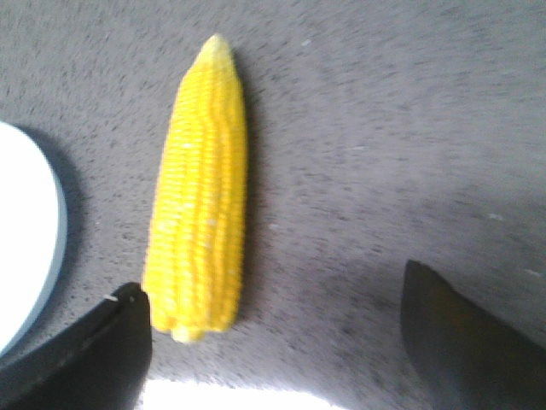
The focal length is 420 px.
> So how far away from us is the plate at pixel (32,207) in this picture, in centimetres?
28.4 centimetres.
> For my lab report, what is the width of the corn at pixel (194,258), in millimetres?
48 millimetres.
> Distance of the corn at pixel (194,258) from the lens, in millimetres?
208 millimetres.
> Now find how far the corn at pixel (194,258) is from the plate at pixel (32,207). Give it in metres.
0.145 metres.
